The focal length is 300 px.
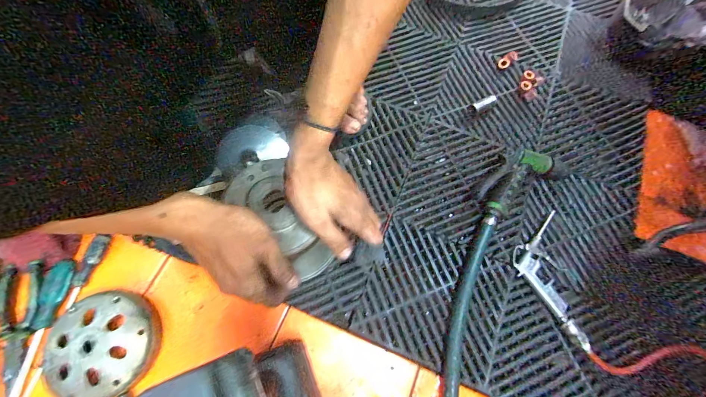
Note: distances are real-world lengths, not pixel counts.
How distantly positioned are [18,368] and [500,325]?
25.76 inches

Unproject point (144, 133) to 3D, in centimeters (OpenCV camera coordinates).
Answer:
(-23.1, -7.2, 32.9)

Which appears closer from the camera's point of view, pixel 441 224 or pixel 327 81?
pixel 327 81

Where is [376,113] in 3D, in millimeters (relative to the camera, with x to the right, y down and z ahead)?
(44, -158, 554)

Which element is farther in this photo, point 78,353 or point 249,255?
point 78,353

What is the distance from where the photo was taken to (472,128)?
1.824ft

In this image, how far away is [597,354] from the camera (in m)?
0.413

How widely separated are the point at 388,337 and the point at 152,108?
414 millimetres

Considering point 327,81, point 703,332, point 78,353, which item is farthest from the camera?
point 703,332

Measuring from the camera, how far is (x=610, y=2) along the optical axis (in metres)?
0.656

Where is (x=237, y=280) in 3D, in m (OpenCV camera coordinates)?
(-0.111, 0.079, 0.286)

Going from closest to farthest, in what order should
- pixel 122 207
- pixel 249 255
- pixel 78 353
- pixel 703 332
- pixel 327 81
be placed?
pixel 327 81
pixel 249 255
pixel 122 207
pixel 78 353
pixel 703 332

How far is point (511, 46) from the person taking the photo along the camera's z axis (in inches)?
25.29

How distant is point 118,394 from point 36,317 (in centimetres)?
16.4

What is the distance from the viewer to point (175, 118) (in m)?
0.340

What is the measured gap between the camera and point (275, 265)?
0.960 feet

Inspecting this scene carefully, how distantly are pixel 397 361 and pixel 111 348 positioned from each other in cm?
36.9

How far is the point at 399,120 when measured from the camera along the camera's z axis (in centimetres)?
55.2

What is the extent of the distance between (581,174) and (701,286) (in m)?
0.248

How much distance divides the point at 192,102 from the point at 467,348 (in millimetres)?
483

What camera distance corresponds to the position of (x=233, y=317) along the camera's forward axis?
428 millimetres

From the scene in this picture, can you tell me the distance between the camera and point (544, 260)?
1.525ft

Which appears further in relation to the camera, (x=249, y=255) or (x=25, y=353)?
(x=25, y=353)
